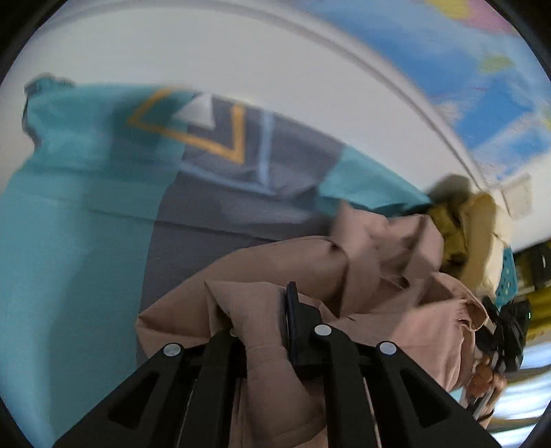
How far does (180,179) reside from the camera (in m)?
0.18

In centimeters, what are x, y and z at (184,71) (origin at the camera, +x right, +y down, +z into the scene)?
(-7.5, -14.1, 12.6)

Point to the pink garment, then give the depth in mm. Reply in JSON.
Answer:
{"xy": [395, 261], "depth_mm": 219}

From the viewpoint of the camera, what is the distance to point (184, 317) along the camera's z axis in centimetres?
12.1

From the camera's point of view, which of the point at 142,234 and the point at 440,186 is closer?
the point at 142,234

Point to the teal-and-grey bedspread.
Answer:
(85, 207)

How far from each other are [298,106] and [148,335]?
8.54 inches

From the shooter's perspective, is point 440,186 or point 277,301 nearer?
point 277,301

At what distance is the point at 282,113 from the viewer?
17.4 cm

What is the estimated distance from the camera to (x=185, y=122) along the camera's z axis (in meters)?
0.17

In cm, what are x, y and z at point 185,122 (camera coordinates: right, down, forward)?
(-8.4, -11.2, 17.0)

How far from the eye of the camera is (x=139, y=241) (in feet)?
0.51

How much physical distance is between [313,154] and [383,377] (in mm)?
196

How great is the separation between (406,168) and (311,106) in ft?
0.51

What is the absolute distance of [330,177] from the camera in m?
0.22

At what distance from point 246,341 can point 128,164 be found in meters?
0.20

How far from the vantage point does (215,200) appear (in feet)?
0.61

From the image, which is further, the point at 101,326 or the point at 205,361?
the point at 101,326

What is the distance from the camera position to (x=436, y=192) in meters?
0.27
